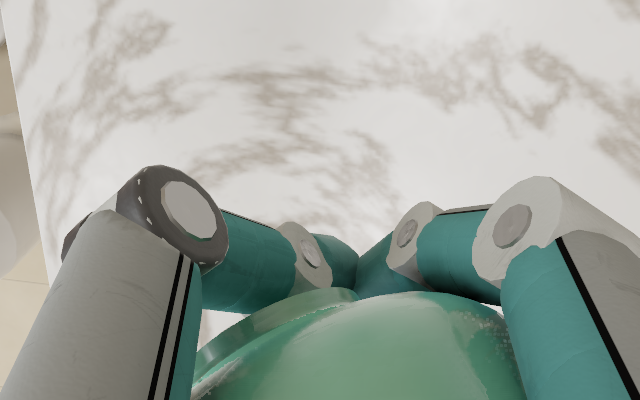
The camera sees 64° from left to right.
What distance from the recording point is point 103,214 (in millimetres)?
70

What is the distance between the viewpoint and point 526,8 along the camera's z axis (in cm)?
34.2

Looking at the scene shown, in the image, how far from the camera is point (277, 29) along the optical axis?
35.9cm

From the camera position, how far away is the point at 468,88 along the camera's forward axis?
369 millimetres

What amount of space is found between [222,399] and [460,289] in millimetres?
46

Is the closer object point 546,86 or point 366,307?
point 366,307

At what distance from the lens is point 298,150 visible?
1.311 ft

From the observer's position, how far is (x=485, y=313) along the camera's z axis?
7.5 cm

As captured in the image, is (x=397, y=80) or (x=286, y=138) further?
(x=286, y=138)

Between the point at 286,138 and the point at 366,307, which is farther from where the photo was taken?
the point at 286,138

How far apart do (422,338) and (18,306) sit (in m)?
1.745

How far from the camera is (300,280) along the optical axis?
0.097 metres

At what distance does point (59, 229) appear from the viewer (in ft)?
1.469

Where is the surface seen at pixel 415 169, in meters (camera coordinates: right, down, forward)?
(0.074, -0.024, 0.400)

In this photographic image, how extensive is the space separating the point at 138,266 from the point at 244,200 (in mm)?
363

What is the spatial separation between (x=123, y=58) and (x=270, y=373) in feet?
1.195

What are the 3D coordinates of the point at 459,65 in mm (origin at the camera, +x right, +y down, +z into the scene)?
(98, -95, 362)

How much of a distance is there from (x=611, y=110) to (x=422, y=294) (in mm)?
359

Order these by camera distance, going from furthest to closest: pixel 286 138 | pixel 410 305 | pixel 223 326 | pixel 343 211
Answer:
1. pixel 223 326
2. pixel 343 211
3. pixel 286 138
4. pixel 410 305

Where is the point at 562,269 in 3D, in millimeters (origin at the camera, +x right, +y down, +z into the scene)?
(29, 8, 62)

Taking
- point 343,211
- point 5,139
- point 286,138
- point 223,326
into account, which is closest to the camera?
point 286,138

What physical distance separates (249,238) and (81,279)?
0.103 ft

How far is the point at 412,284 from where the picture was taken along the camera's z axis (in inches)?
4.22
